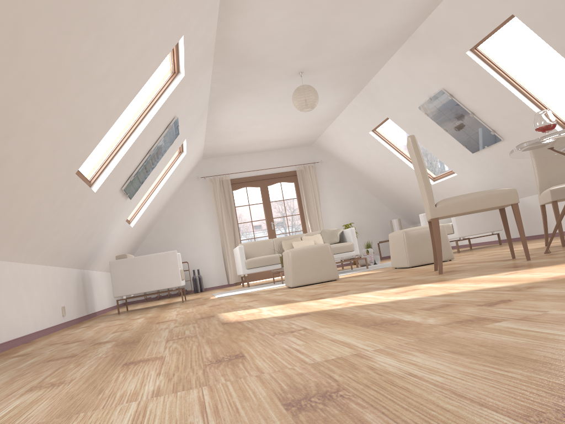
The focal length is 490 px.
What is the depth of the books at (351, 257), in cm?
673.0
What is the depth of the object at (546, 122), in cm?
325.8
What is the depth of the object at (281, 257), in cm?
664.2
